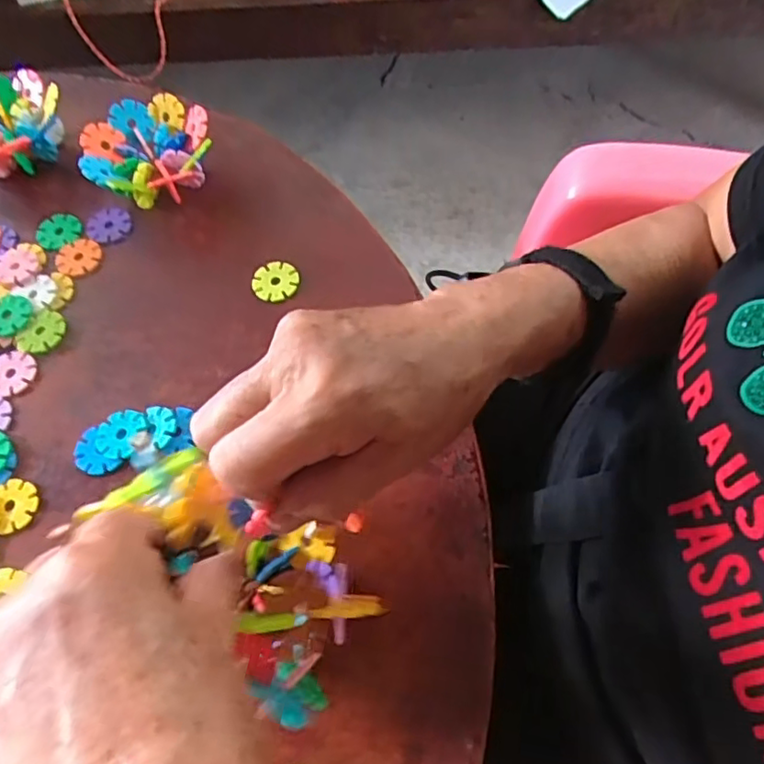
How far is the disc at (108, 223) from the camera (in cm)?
44.8
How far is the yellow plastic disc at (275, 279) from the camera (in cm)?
41.8
